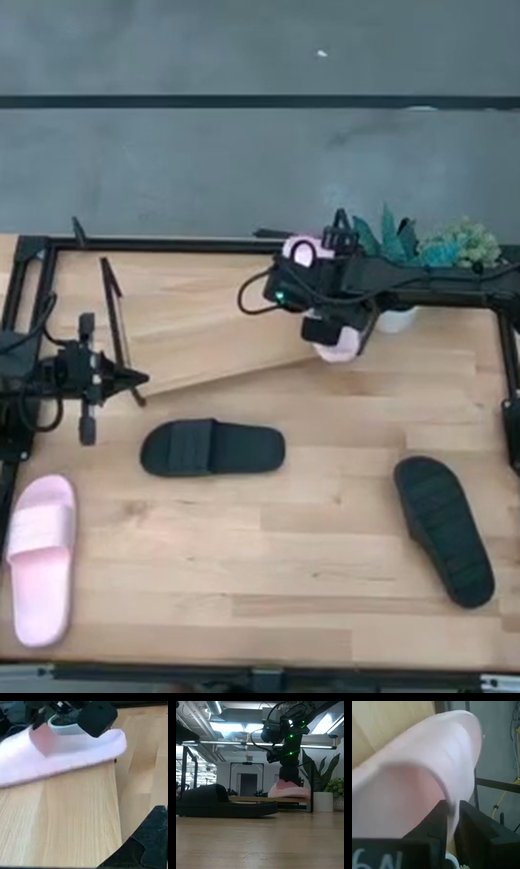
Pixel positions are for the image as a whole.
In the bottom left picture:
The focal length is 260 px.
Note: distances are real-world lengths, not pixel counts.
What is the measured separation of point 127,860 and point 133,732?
0.553 meters

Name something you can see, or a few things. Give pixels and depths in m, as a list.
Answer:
- light pink slide (42, 755): 0.415 m

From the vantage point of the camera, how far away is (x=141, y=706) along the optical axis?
2.305 feet

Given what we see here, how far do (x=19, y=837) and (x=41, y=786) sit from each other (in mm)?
97

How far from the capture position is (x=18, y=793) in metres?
0.417

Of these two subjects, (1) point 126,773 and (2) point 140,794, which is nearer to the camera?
(2) point 140,794

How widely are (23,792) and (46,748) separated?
0.075 m

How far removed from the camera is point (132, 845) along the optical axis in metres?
0.069

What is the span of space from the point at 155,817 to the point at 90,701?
0.969 ft

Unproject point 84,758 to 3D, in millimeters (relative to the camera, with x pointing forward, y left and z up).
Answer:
(403, -2, 40)

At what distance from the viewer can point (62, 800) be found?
378 mm

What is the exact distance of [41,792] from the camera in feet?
1.328

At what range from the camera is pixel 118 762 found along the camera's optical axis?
505 millimetres

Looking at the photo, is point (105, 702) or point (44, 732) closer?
point (105, 702)

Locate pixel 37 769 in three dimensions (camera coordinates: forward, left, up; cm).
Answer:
(41.6, 6.6, 2.4)

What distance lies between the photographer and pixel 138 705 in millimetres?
704

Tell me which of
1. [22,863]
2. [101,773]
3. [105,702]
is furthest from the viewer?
[101,773]

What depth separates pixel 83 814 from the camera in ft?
1.131
